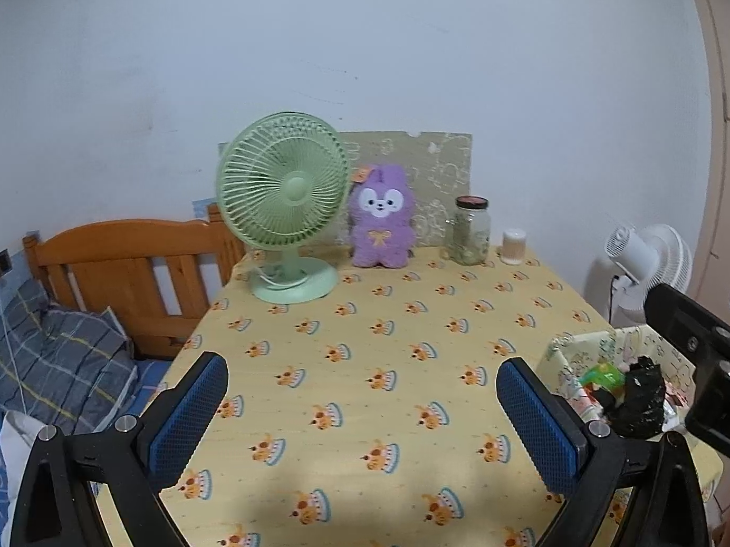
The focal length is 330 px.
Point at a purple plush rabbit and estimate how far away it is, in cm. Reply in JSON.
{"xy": [382, 224], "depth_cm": 66.2}
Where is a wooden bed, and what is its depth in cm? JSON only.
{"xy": [135, 274], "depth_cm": 78.0}
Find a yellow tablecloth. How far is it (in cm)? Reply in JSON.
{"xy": [357, 342], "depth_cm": 46.1}
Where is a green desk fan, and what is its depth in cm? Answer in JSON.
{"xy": [286, 205], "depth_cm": 46.0}
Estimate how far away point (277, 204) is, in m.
0.455
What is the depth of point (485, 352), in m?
0.421
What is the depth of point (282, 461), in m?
0.276
